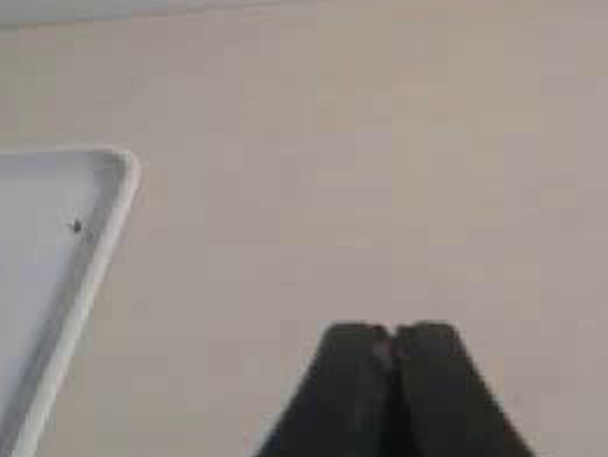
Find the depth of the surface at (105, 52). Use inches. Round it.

26 inches

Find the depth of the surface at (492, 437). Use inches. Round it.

4 inches

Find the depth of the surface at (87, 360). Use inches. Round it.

17 inches

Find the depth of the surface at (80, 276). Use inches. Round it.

19 inches

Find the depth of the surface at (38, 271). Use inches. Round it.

19 inches

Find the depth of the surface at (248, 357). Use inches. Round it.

17 inches

